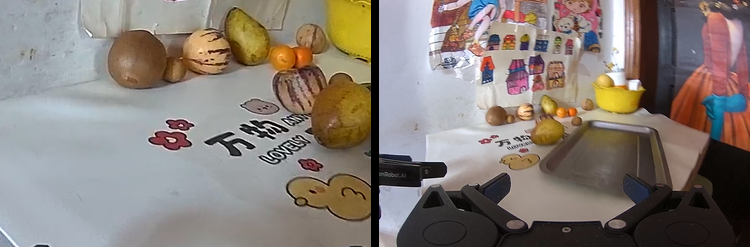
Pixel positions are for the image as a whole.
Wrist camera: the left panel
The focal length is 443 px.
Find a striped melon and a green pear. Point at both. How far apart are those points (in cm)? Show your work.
Striped melon: pixel (206, 51), depth ≈ 45.8 cm
Green pear: pixel (246, 35), depth ≈ 51.8 cm
Gap in the image plane ≈ 6.0 cm
Depth gap = 51.8 − 45.8 = 6.0 cm
Straight-line distance = √(gap in the image plane² + depth gap²) = √(6.0² + 6.0²) = 8.5 cm
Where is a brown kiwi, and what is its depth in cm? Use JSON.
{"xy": [136, 66], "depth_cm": 39.5}
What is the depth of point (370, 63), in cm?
65.0
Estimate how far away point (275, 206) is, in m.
0.264
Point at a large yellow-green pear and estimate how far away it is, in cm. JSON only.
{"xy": [345, 115], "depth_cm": 32.6}
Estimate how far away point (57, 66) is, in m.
0.384
